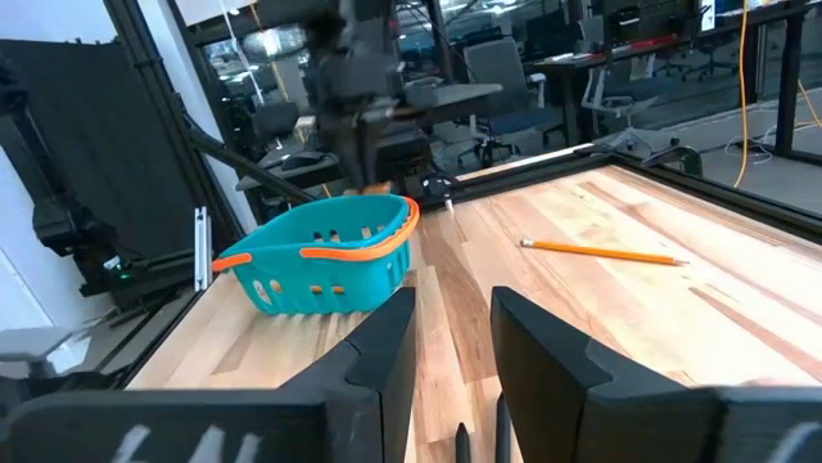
Is the width of the teal basket above 10 centimetres?
yes
